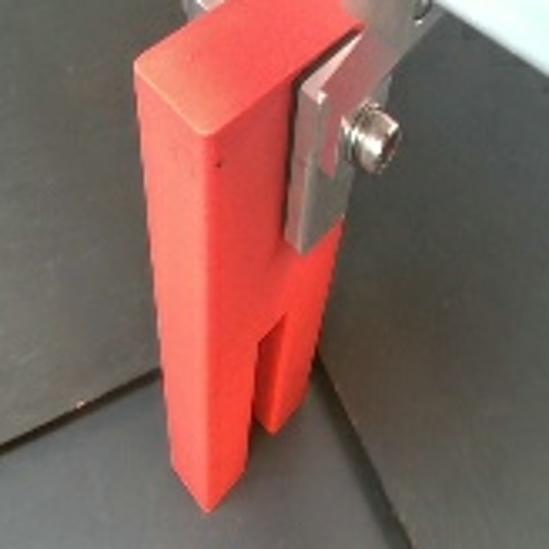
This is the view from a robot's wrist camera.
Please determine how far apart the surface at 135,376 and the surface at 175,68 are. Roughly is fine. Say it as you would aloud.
one hundred forty-four millimetres

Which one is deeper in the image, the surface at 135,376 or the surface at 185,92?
the surface at 135,376

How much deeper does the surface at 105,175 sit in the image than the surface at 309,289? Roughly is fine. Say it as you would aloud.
thirty millimetres

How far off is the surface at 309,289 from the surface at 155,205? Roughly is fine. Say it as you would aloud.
seventy-six millimetres

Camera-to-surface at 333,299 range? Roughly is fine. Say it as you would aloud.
two hundred forty-seven millimetres

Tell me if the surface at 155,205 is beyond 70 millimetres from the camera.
yep

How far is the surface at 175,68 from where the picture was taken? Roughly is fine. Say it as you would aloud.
one hundred seventeen millimetres

